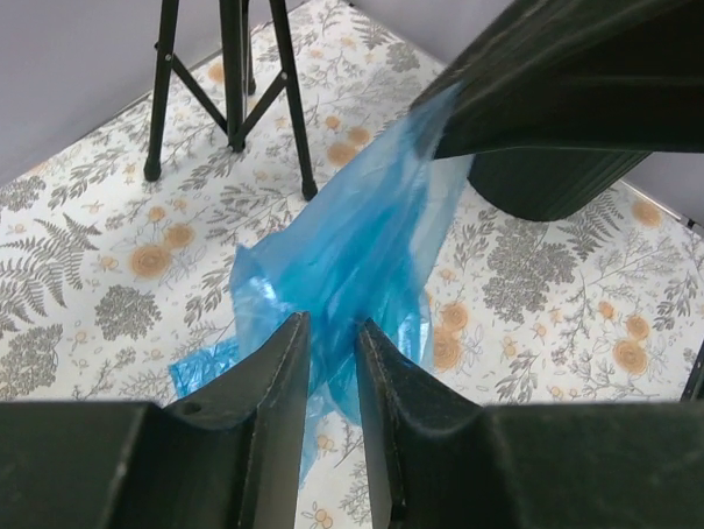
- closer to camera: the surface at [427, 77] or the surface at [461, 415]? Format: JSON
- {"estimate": "surface at [461, 415]"}
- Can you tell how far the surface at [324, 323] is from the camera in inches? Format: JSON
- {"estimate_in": 5.7}
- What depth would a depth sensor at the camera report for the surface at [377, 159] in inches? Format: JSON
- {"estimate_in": 5.3}
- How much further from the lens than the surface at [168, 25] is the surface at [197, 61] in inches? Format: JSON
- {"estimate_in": 10.0}
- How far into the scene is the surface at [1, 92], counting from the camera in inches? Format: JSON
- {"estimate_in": 17.1}
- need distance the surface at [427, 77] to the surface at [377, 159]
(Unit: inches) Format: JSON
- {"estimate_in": 23.6}
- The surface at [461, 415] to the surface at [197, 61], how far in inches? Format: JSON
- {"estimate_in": 26.5}
